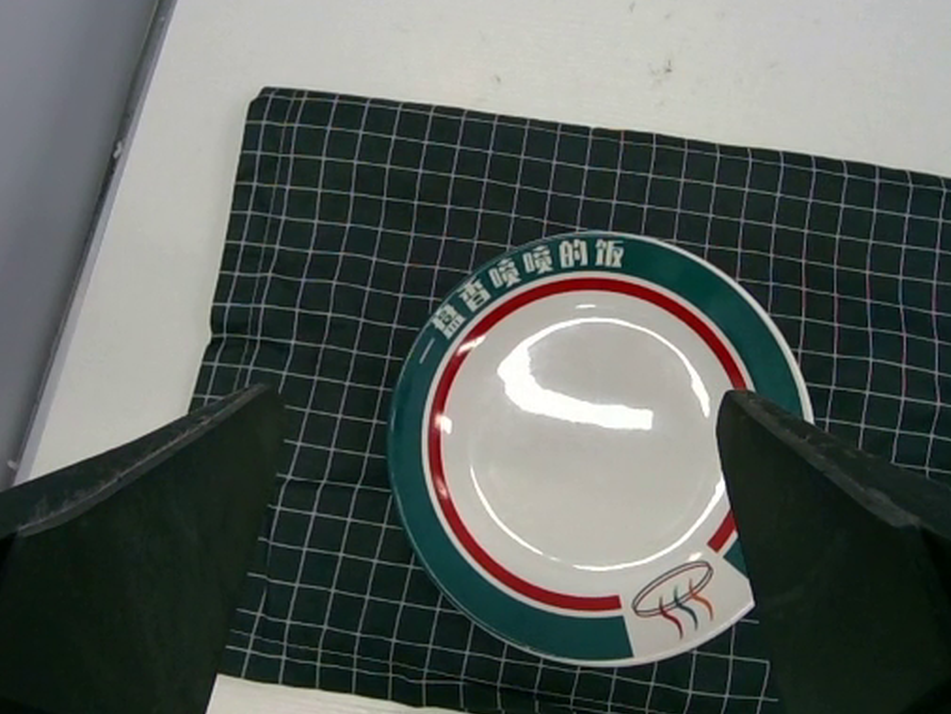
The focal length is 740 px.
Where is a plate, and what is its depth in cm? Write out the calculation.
Position in the image: (554, 456)
Edges: (526, 648), (654, 240)
Size in the image = √((654 − 526)² + (648 − 240)²) = 428 px
True size ≈ 19.6 cm
Distance = focal length × true size ÷ size in the image = 740 × 19.6 ÷ 428 = 33.9 cm
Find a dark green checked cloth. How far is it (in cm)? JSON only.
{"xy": [370, 202], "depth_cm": 38.0}
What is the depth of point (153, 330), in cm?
37.5
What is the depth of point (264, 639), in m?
0.336
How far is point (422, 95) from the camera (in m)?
0.401
